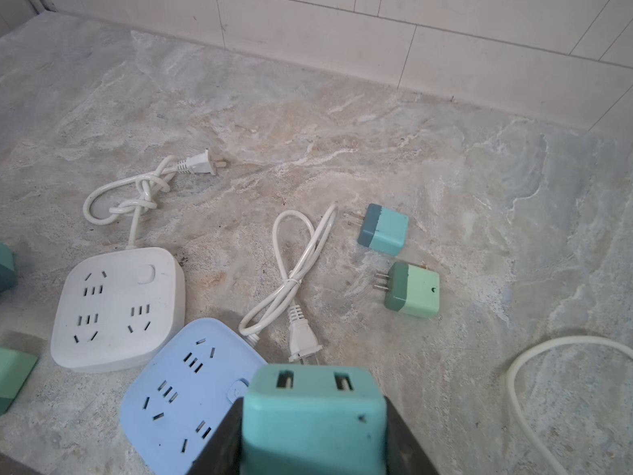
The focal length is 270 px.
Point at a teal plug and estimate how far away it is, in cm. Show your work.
Pixel: (315, 410)
Edges: (242, 423), (386, 423)
Size in pixels = 386 - 242 = 144 px
Actual size ~ 3.9 cm
Distance = focal length * actual size / size in pixels = 270 * 3.9 / 144 = 7.3 cm
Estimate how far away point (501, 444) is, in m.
0.225
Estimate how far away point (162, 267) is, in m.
0.254
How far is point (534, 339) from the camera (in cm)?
26.6
